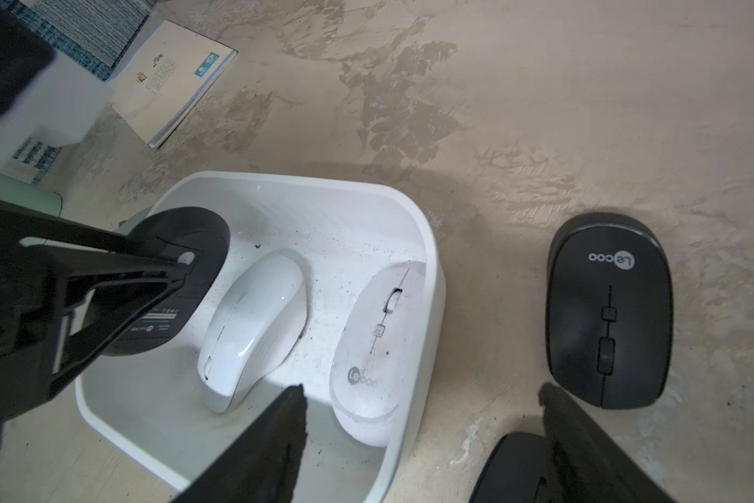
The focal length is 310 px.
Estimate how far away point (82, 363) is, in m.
0.141
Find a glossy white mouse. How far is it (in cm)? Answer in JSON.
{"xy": [257, 330], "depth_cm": 22.5}
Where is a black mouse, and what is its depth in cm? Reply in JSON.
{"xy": [205, 241], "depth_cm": 20.3}
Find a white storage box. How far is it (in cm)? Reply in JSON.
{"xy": [430, 252], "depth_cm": 16.0}
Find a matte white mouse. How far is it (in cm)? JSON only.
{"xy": [382, 348], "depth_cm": 18.7}
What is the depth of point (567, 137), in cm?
23.3
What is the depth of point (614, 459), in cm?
6.7
